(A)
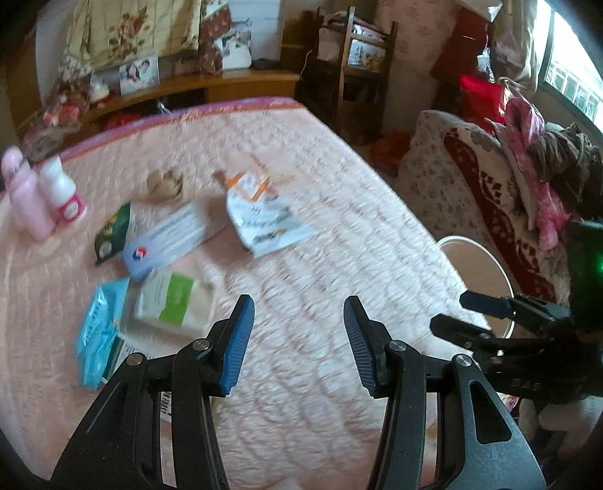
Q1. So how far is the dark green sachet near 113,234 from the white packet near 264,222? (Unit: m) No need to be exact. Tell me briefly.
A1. Around 0.17 metres, point to point.

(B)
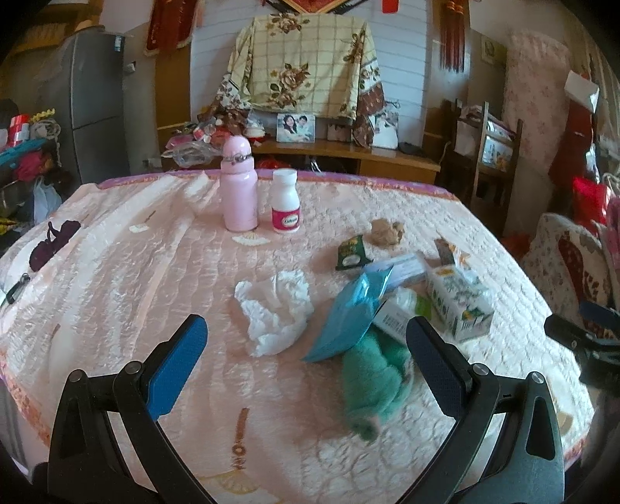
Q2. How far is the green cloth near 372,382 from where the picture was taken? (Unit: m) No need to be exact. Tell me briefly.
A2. Close to 0.16 metres.

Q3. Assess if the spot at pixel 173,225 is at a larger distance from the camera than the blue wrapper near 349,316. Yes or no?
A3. Yes.

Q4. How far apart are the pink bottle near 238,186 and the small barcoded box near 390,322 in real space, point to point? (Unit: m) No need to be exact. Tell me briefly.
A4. About 0.30 metres.

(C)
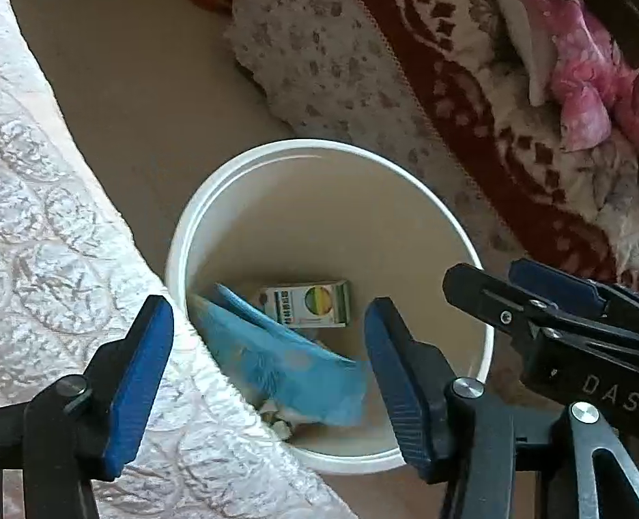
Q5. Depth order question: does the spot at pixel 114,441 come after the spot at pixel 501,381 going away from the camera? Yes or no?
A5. No.

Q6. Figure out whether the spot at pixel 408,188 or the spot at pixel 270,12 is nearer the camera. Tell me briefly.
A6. The spot at pixel 408,188 is closer to the camera.

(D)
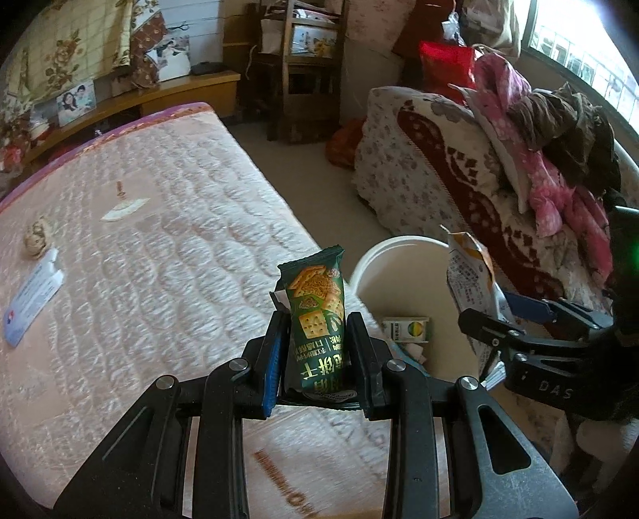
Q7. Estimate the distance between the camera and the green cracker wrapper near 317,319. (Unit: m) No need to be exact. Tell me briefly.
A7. Approximately 0.09 metres.

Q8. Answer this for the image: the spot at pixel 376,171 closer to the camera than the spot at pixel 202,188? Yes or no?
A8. No.

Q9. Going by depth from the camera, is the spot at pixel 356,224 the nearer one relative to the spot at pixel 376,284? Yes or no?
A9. No.

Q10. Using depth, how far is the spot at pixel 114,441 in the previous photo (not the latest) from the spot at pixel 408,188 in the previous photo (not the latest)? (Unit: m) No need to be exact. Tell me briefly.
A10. ~0.34 metres

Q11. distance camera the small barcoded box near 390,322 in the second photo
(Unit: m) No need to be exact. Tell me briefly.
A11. I'd say 0.20 metres.

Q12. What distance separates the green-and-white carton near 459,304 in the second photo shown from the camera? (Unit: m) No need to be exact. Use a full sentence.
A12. The camera is 0.21 metres from the green-and-white carton near 459,304 in the second photo shown.

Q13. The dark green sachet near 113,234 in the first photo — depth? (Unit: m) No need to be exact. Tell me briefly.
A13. Looks like 0.20 metres.

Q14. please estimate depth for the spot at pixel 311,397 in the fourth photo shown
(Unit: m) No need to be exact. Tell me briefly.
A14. Roughly 0.08 metres from the viewpoint.

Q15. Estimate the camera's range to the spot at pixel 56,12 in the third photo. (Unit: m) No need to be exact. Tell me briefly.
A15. Approximately 0.77 metres.

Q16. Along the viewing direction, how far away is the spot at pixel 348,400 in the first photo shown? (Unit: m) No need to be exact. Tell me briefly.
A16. It's roughly 0.16 metres from the lens.

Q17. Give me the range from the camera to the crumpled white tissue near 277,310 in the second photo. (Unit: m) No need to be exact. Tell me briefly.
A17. It's 0.26 metres away.

